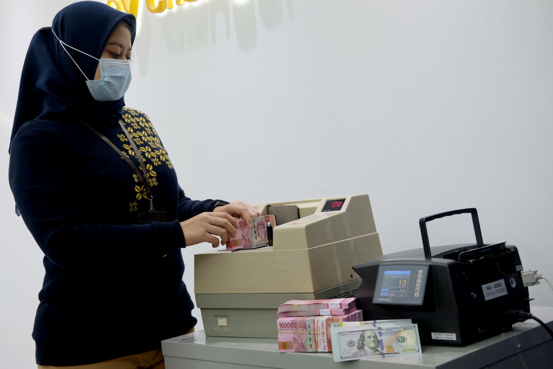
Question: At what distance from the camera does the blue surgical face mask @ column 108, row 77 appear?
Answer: 1.73 m.

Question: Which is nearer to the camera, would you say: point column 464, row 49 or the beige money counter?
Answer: The beige money counter.

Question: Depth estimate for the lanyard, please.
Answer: 1.69 m.

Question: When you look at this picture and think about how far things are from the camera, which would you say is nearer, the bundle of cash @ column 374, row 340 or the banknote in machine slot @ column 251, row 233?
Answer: The bundle of cash.

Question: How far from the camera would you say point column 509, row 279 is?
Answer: 1.49 m.

